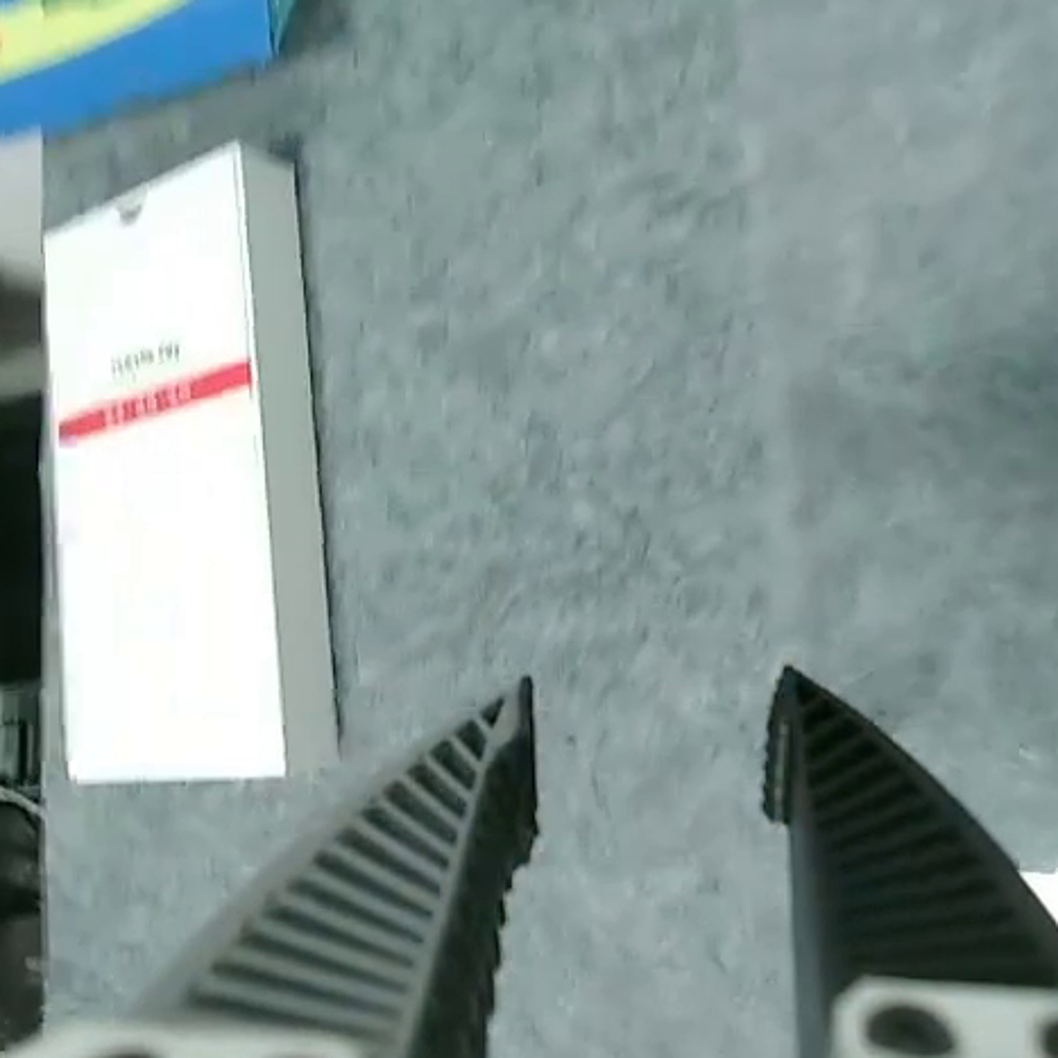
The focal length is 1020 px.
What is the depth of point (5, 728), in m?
1.52
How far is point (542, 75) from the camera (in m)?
0.27
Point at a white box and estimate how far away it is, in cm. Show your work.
Position in the image: (180, 476)
Opposite edges: (152, 179), (197, 780)
Size in the image = sqrt((197 - 152)**2 + (780 - 179)**2) = 603 px
True size ~ 17.8 cm
Depth = focal length * true size / size in the image = 1020 * 17.8 / 603 = 30.1 cm
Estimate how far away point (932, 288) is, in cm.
21.7
